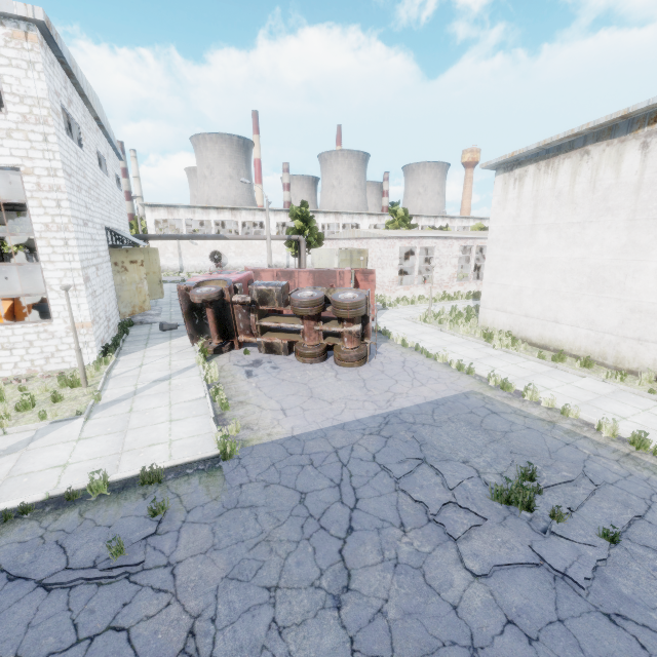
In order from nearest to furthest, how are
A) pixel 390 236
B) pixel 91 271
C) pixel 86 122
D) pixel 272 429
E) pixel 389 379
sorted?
pixel 272 429
pixel 389 379
pixel 91 271
pixel 86 122
pixel 390 236

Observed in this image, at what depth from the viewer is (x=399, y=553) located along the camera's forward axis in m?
4.96

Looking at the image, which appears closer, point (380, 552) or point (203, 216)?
point (380, 552)

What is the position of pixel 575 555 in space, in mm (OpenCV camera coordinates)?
(3649, 3361, 4855)

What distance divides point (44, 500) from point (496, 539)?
785 cm

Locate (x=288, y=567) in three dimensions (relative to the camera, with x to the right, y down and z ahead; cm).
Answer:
(-57, 346, 477)

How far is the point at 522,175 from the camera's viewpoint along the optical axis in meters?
14.4

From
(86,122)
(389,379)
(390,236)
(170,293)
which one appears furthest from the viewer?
(170,293)

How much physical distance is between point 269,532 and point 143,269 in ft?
64.1

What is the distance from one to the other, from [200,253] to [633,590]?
2137 inches

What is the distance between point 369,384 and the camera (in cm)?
1090

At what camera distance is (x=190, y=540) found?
520 centimetres

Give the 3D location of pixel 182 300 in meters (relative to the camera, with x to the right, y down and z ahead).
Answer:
(-6.29, -1.21, 14.12)

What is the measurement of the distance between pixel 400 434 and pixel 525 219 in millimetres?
12063

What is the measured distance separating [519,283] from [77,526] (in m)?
16.9

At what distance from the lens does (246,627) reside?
158 inches

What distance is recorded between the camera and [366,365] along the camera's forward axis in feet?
41.1

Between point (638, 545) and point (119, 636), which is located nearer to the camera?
point (119, 636)

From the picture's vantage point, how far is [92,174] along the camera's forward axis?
15.8 meters

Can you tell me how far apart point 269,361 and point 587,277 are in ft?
41.5

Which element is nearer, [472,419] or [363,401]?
[472,419]

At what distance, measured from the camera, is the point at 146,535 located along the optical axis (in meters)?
5.25

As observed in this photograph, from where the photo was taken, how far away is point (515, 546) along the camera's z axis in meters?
5.04
